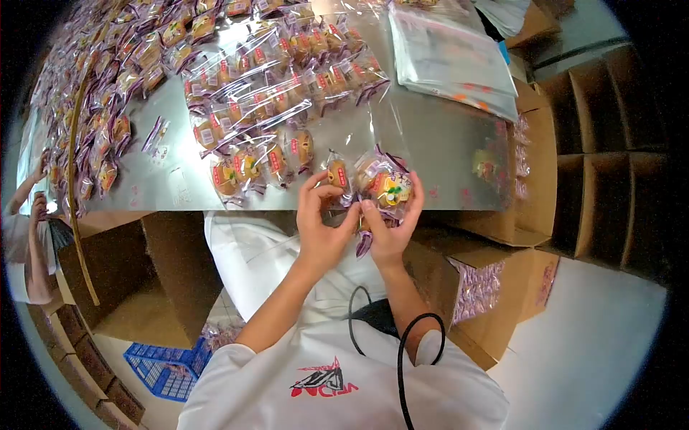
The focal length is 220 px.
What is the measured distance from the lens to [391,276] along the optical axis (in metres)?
0.336

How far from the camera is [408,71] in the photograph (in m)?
0.367

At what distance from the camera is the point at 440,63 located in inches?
14.77

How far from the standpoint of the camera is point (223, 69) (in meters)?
0.274

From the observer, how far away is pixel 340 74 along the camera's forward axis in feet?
1.036

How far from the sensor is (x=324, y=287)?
489 millimetres

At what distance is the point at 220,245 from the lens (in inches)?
17.70

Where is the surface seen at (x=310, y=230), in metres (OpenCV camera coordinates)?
(-0.041, 0.025, 0.309)

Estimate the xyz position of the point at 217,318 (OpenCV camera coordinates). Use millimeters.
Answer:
(-701, 609, 1018)

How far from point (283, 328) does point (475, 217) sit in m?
0.687

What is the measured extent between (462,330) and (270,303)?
0.850 m

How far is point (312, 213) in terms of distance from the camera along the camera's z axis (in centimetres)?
30.9

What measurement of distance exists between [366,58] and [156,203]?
1.618 feet

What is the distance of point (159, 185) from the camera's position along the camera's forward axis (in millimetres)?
336

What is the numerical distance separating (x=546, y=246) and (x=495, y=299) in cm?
32.6

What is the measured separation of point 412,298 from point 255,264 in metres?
0.337

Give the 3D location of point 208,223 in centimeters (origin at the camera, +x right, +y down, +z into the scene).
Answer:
(-30.3, 2.3, 44.3)
